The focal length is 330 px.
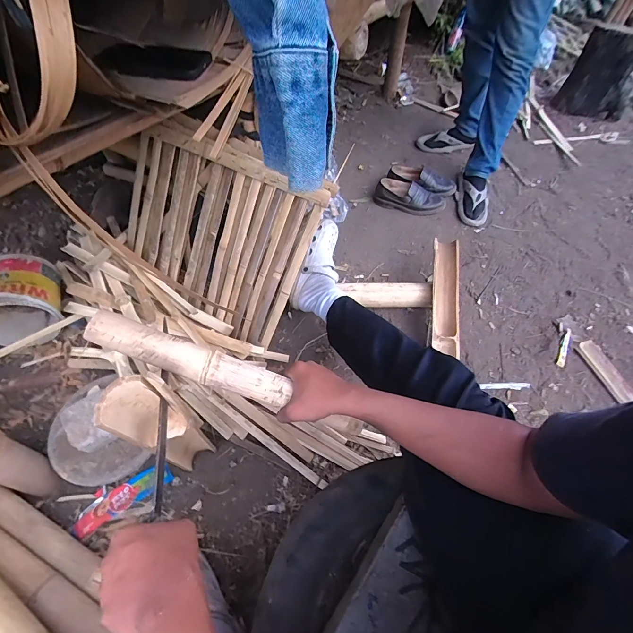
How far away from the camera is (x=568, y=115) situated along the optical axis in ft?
5.953

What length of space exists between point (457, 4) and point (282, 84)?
216.4 centimetres

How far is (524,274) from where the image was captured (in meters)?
1.182

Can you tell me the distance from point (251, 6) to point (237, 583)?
0.874 meters

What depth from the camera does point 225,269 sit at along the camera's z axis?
0.861 m

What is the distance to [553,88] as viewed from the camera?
2.008 m

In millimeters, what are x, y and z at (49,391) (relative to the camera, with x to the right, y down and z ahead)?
(-694, 195, 865)

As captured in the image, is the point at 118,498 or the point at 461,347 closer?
the point at 118,498

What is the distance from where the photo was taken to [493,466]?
39.9cm

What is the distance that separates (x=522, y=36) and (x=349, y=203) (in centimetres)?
74.8

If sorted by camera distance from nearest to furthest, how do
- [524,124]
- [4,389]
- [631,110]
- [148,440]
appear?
[148,440], [4,389], [524,124], [631,110]

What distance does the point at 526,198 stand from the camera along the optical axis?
1394mm

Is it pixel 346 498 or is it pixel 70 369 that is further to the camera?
pixel 70 369

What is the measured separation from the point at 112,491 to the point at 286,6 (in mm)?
913

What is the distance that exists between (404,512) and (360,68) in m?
2.107

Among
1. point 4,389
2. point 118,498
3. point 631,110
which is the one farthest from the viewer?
point 631,110

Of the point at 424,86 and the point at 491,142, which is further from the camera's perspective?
the point at 424,86

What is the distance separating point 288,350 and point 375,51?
6.190 ft

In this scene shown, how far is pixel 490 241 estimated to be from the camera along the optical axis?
4.167 ft

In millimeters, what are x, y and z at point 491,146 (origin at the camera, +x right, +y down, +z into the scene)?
(666, -646, 1266)

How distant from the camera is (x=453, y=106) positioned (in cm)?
166.4

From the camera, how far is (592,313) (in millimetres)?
1087

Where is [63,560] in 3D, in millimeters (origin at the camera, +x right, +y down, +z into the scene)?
(-486, 468, 638)
